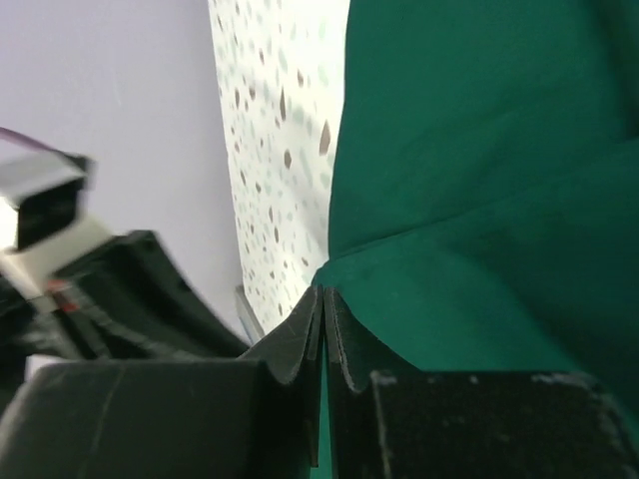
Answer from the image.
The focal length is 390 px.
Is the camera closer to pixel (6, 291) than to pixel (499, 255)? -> no
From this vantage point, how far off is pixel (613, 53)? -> 98mm
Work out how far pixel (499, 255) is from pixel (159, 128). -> 518mm
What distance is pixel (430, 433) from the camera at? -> 30mm
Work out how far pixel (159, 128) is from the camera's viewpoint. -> 532mm
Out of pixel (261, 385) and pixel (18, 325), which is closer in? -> pixel (261, 385)
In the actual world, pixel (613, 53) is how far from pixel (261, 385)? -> 117mm
